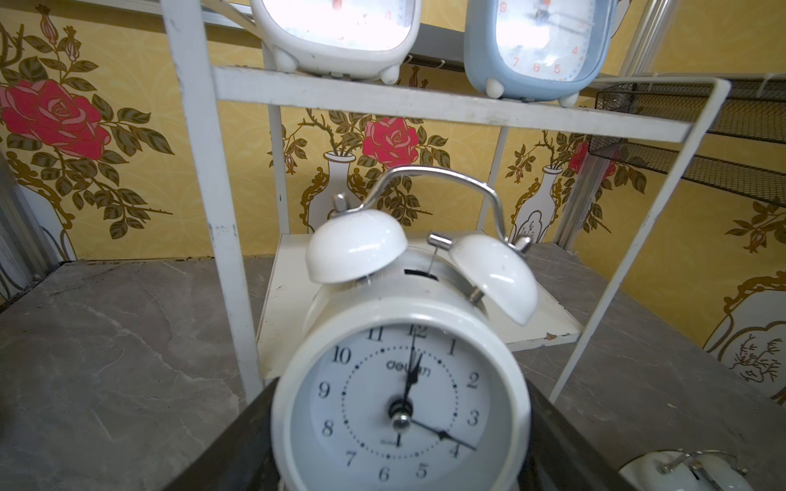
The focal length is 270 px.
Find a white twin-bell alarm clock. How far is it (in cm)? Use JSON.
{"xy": [402, 399], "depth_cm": 8.1}
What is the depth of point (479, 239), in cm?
9.6
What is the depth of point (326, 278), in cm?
8.4
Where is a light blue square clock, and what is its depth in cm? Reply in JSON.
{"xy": [536, 45], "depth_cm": 18.1}
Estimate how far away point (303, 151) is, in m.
0.558
